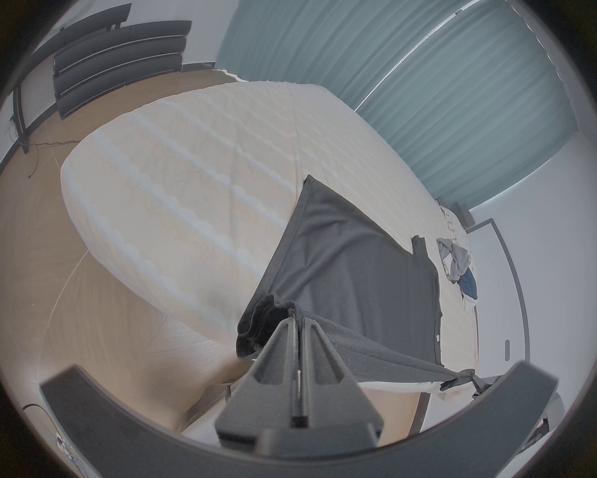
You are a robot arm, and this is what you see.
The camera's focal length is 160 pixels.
I need to know: is pixel 214,297 nearer the camera than pixel 346,261 is?
Yes.

Tell me how far into the scene pixel 171,163 sits, measured from the camera. (Unit: millimetres) Just the number.
181

Kindly provide the distance between pixel 232,336 and pixel 182,211. (Unit: millimetres) Just the number.
156

Compare the depth of pixel 230,124 and pixel 232,336; which is closer to the camera?
pixel 232,336

Give me the range from the camera to pixel 182,211. (Unit: millimetres) Just the number.
168

Work out how far pixel 230,124 is from pixel 171,163. (Unit: millimetres) Just the number.
167

What's the depth to pixel 165,189 in millimetres? Just the number.
165

Say how far pixel 214,297 is from pixel 165,189. (Unit: millimetres) Just the number.
148

